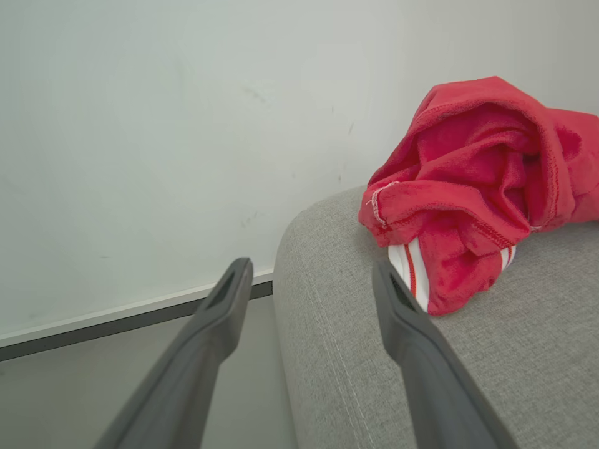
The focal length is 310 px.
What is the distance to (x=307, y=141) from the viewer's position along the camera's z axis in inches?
22.42

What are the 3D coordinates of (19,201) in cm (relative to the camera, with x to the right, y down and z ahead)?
(-47.3, -3.9, 52.7)

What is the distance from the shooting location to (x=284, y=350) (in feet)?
0.932

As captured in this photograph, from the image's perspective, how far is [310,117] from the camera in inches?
21.67

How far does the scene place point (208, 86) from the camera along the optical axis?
501 millimetres

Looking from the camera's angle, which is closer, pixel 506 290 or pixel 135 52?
pixel 506 290

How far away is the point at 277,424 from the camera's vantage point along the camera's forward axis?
0.468 meters

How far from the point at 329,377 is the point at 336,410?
0.022 metres

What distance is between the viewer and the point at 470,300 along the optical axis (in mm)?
183

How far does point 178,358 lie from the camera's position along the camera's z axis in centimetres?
6.8

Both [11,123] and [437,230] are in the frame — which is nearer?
[437,230]

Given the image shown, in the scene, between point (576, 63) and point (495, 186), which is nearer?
point (495, 186)

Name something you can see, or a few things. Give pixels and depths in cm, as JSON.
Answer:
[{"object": "pale wall", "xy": [104, 124], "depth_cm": 49.9}, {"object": "grey seat", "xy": [573, 324], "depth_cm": 15.1}]

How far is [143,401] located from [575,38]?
2.761ft

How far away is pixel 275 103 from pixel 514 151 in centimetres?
42.7

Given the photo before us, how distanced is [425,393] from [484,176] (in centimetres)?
15.6

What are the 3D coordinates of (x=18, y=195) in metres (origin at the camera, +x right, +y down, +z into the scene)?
(-0.471, -0.049, 0.522)

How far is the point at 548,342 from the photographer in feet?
0.484
